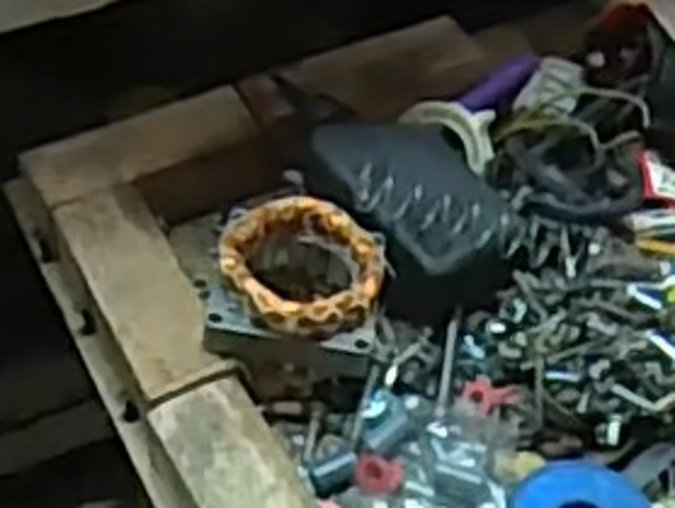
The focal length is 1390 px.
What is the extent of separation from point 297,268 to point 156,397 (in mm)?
89

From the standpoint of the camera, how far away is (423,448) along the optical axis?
0.544 m

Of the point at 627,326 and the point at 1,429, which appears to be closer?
the point at 627,326

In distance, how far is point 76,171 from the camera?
63.0cm

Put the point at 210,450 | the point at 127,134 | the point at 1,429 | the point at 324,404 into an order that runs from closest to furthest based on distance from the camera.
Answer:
the point at 210,450 < the point at 324,404 < the point at 127,134 < the point at 1,429

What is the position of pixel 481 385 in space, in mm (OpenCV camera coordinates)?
(60, 54, 580)

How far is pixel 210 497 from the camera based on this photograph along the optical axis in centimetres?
50.5

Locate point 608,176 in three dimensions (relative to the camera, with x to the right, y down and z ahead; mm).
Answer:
(123, -35, 640)

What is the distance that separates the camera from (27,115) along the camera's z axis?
3.016ft

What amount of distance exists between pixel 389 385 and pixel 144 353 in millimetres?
101

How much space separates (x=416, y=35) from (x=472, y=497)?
25.7cm

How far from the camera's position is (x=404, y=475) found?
0.543m

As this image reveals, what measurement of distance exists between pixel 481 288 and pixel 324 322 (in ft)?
0.295

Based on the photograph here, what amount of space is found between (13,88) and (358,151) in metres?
0.377

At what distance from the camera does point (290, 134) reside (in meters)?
0.655

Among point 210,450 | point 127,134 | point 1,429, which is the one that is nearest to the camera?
point 210,450

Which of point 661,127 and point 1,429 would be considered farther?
point 1,429

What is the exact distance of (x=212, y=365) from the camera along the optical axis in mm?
546

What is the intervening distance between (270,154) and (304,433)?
15.2 centimetres

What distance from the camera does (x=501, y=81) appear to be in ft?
2.228

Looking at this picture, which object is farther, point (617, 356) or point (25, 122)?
point (25, 122)

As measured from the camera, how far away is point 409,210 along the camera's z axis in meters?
0.584

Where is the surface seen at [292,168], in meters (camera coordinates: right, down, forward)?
(-0.021, -0.040, 0.659)
